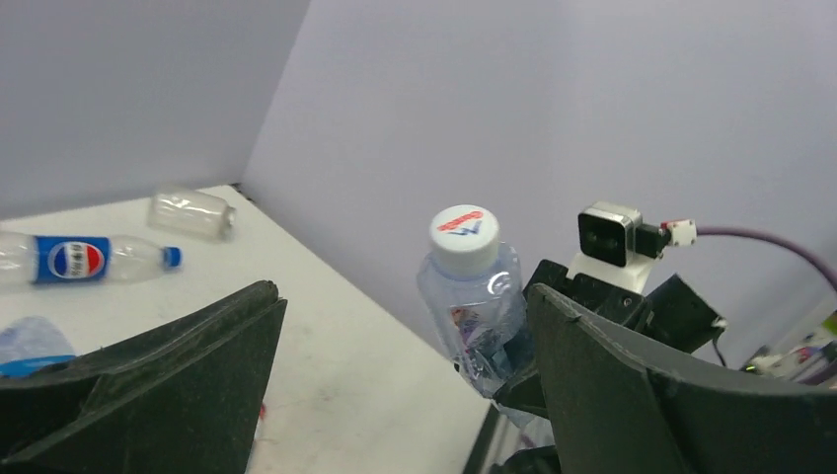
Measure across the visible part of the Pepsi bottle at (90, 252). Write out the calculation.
Actual span ≈ 5.6 cm
Edges: (90, 237), (90, 280)
Span in the image = 280 − 237 = 43 px
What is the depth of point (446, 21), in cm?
72.5
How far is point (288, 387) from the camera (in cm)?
58.8
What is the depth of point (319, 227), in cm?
92.1
